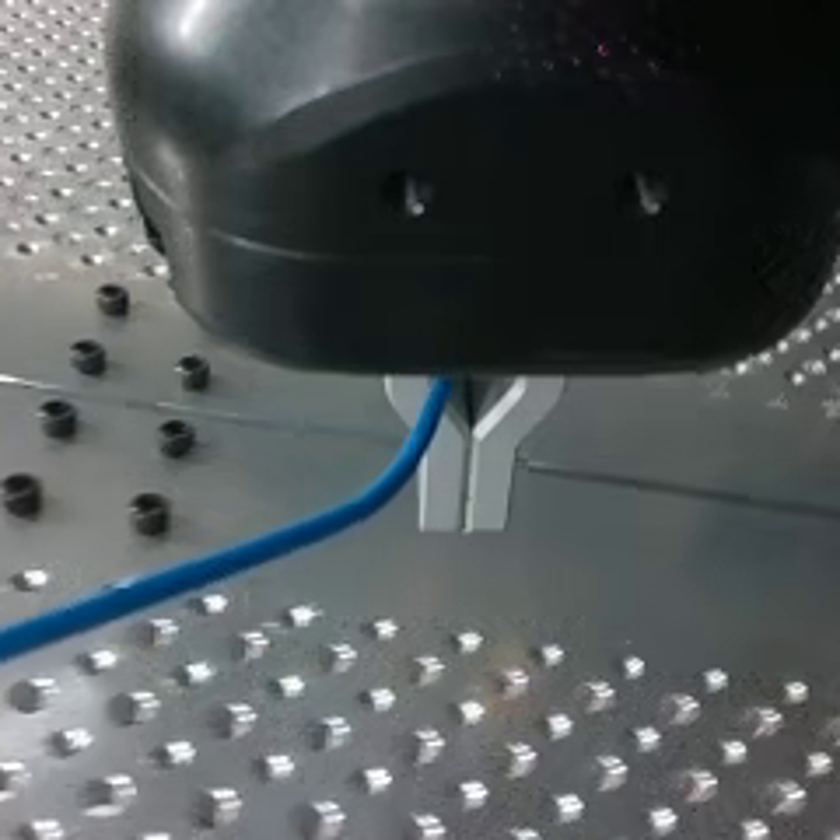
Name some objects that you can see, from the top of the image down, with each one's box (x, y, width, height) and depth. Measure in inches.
1. small black screw: [98, 284, 32, 34]; 12.6 in
2. small black screw: [70, 340, 38, 38]; 11.7 in
3. small black screw: [175, 354, 35, 38]; 11.8 in
4. small black screw: [38, 399, 39, 42]; 10.8 in
5. small black screw: [158, 420, 38, 38]; 10.9 in
6. small black screw: [0, 472, 42, 46]; 9.9 in
7. small black screw: [130, 494, 42, 42]; 10.0 in

